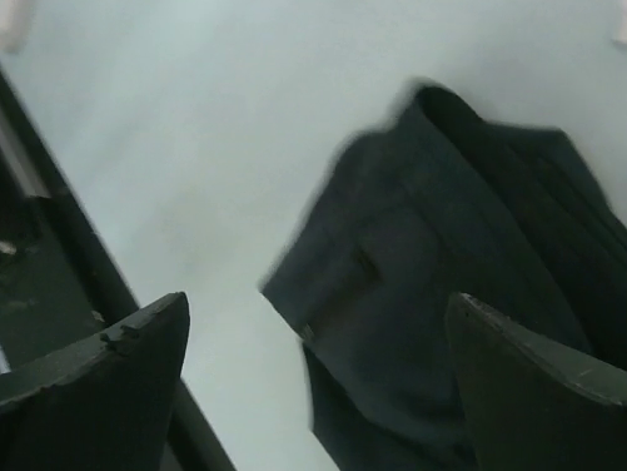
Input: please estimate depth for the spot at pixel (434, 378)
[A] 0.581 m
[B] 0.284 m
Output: [B] 0.284 m
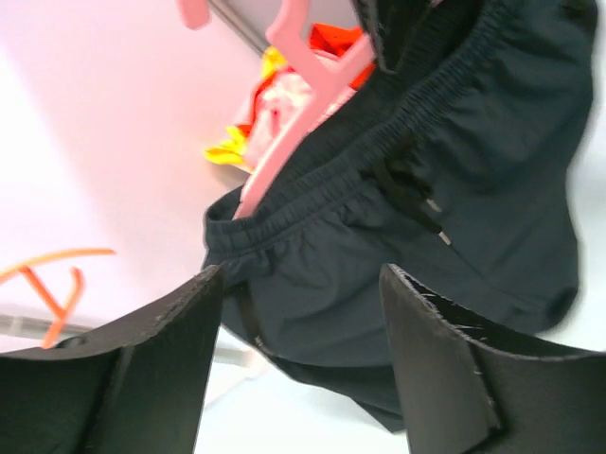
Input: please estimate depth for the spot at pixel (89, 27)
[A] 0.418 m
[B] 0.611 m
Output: [B] 0.611 m
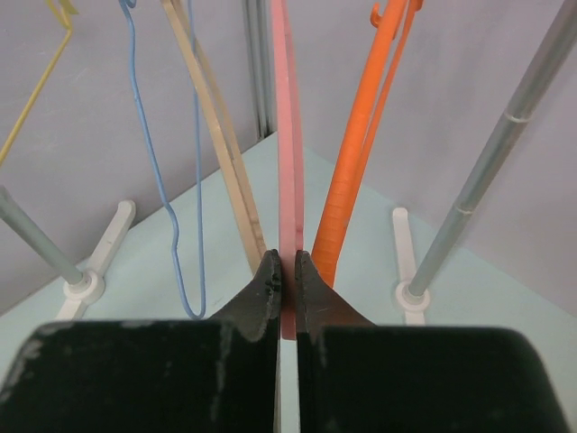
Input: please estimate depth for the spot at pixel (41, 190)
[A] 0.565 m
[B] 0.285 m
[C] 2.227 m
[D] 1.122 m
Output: [A] 0.565 m
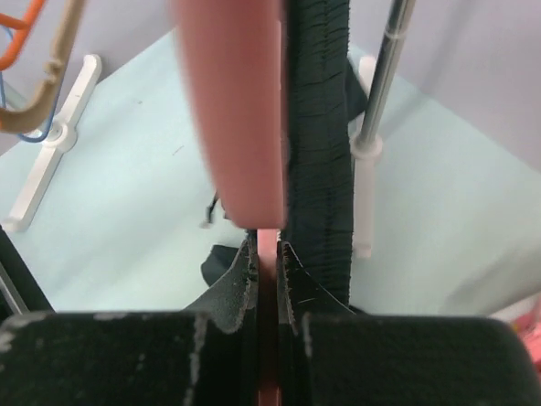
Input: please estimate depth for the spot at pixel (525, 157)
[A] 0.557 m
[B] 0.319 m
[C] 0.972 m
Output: [A] 0.557 m
